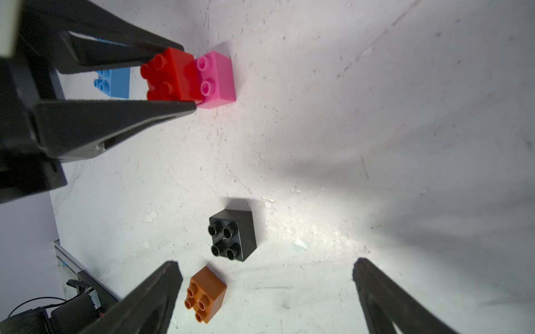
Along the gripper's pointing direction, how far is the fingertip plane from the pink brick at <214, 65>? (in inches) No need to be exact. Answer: 3 in.
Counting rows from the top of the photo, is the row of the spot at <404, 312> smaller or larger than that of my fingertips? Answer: Larger.
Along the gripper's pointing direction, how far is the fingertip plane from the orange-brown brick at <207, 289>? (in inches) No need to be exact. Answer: 2 in.
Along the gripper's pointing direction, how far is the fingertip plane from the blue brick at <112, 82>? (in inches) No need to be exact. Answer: 6 in.
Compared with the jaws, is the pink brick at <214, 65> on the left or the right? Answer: Left.
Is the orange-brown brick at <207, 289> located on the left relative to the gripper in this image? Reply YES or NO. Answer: YES.
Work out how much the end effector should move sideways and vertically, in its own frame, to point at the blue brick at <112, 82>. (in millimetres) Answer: 173 mm to the left, 69 mm up.
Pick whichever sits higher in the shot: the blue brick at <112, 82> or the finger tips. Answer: The blue brick at <112, 82>.
